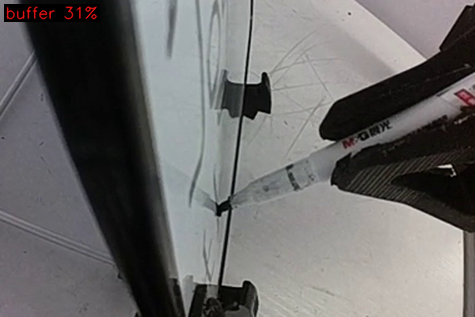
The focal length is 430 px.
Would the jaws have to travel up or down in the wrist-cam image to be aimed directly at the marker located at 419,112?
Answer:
up
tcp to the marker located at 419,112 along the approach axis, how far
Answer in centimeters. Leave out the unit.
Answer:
2.9
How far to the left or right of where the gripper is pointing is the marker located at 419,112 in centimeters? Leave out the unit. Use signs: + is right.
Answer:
+6.4
